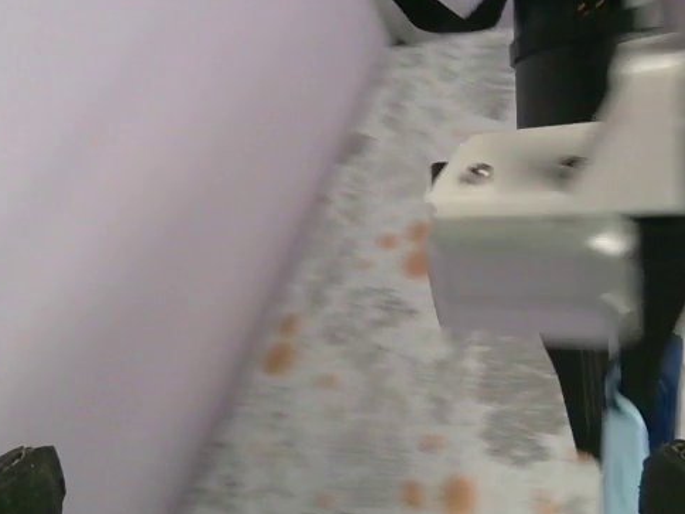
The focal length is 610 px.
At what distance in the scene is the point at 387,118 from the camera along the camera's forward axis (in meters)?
0.806

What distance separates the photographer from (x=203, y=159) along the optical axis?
0.610 meters

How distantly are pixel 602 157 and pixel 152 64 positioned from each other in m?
0.514

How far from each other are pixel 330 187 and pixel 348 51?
199 millimetres

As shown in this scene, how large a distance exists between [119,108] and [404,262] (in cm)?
31.5

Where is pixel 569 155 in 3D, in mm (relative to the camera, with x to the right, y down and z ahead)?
(51, -23, 138)

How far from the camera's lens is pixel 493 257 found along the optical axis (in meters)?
0.124

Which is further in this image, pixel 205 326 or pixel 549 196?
pixel 205 326

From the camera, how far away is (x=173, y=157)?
1.903 feet

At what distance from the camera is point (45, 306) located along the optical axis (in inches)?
18.72

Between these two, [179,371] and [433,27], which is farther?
[179,371]

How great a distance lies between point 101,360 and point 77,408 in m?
0.043

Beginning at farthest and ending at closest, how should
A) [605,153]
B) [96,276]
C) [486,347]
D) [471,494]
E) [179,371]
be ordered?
[179,371] → [486,347] → [96,276] → [471,494] → [605,153]

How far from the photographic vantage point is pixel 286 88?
2.356 ft

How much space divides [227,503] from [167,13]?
0.461 meters

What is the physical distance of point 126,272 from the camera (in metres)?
0.538

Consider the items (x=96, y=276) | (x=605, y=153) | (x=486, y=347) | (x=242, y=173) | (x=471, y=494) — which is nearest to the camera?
(x=605, y=153)

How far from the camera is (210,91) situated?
2.025 feet

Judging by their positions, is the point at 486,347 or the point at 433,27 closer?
the point at 433,27

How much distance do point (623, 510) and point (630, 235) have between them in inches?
3.91

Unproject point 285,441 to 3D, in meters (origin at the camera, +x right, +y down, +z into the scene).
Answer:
(-0.055, 0.175, 0.584)

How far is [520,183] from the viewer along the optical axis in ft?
0.436

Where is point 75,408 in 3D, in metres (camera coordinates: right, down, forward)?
(-0.219, 0.124, 0.499)
